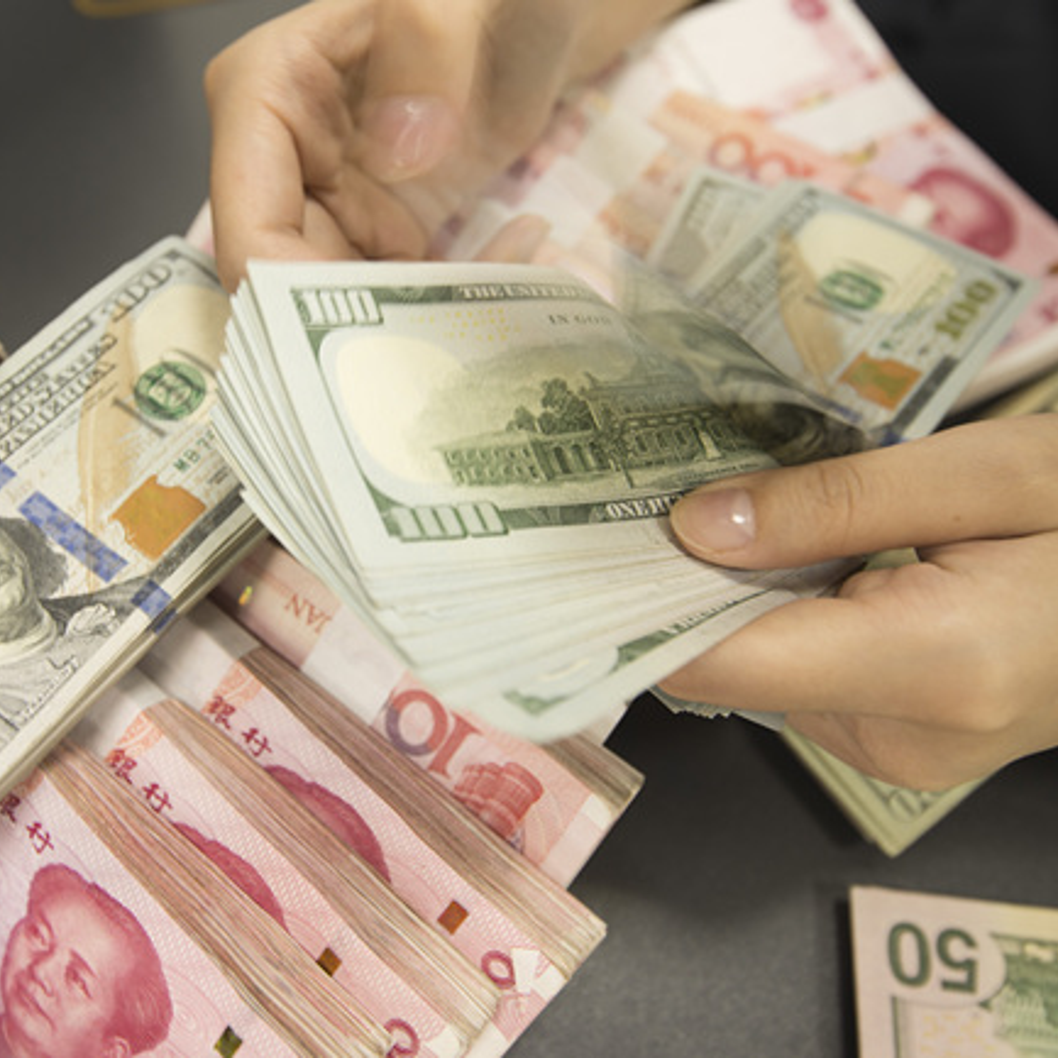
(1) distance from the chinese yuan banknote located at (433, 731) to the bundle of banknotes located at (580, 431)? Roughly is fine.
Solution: 62 mm
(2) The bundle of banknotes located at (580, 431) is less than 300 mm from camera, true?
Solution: Yes
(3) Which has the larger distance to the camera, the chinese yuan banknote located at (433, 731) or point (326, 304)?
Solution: The chinese yuan banknote located at (433, 731)
